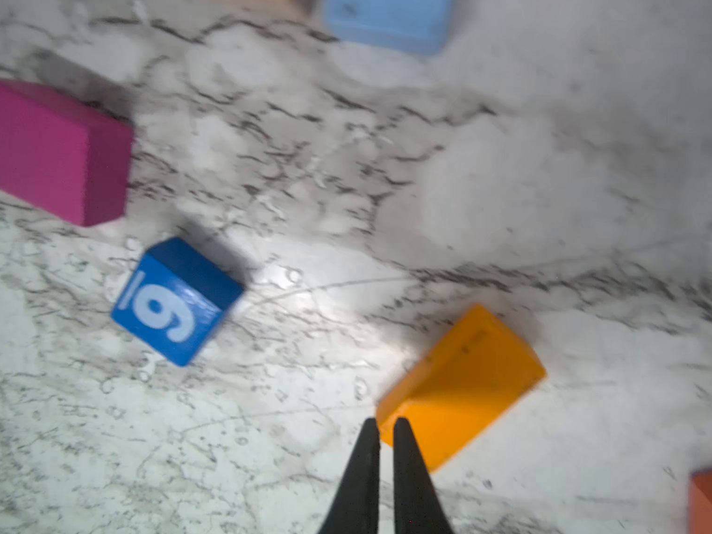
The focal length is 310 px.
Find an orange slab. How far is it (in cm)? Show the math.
Position in the image: (480, 367)
Endpoints: (422, 359), (488, 424)
Size in pixels = √((488 - 422)² + (424 - 359)²) = 93 px
Physical size ≈ 3.0 cm
Distance = focal length × physical size / size in pixels = 310 × 3.0 / 93 = 10.0 cm
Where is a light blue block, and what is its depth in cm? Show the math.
Position in the image: (396, 18)
Endpoints: (326, 21), (449, 21)
Size in pixels = 449 - 326 = 123 px
Physical size ≈ 2.9 cm
Distance = focal length × physical size / size in pixels = 310 × 2.9 / 123 = 7.3 cm
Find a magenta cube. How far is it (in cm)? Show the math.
Position in the image: (57, 149)
Endpoints: (28, 202), (76, 100)
Size in pixels = √((76 - 28)² + (202 - 100)²) = 113 px
Physical size ≈ 3.2 cm
Distance = focal length × physical size / size in pixels = 310 × 3.2 / 113 = 8.8 cm
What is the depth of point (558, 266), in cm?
10.3
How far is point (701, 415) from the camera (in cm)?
11.7
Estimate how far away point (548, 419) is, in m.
0.123
